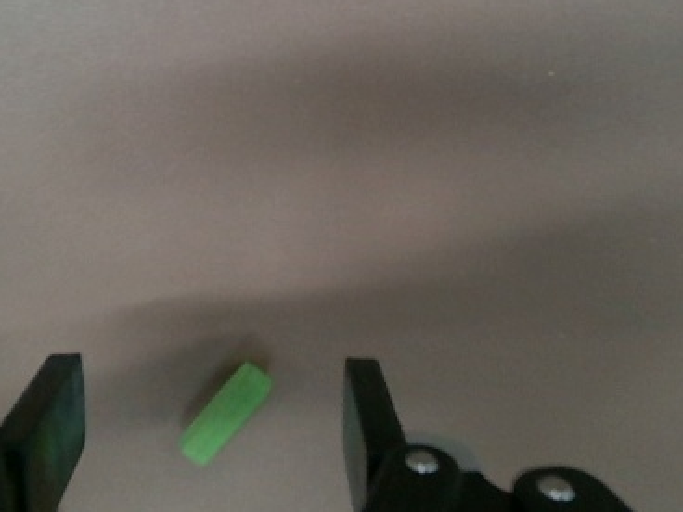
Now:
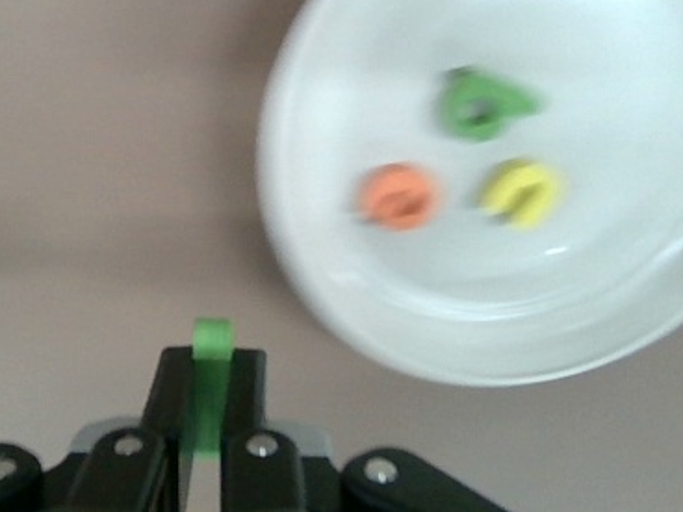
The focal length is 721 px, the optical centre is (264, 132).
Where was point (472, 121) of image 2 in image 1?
out of view
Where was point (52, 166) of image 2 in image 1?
[621, 35]
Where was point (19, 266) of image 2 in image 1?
[585, 196]
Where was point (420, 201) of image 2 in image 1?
out of view
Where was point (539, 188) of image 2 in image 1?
out of view
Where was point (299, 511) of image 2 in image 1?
on the gripper
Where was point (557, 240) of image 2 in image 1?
out of view
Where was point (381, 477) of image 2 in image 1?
on the gripper
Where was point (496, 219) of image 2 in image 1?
out of view
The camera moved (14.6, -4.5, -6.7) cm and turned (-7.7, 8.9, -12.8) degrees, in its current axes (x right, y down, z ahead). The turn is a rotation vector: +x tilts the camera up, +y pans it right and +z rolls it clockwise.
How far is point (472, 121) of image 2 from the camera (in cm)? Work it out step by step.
In image 1: out of view, so can't triangulate
Depth ≈ 26.2 cm
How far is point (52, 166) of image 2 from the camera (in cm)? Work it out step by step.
In image 1: (621, 35)
Lens distortion: small
With the camera's turn undone = (621, 35) rotated by (7.7, -8.9, 12.8) degrees = (519, 11)
Disparity in x = 519 - 52 = 467 px
Pixels from centre = 519 - 264 = 255 px
Depth = (focal length * move right - pixels from centre * move ahead) / disparity = (721 * 14.6 - 255 * (-6.7)) / 467 = (10526.6 - (-1708.5)) / 467 = 12235.1 / 467 = 26.2 cm
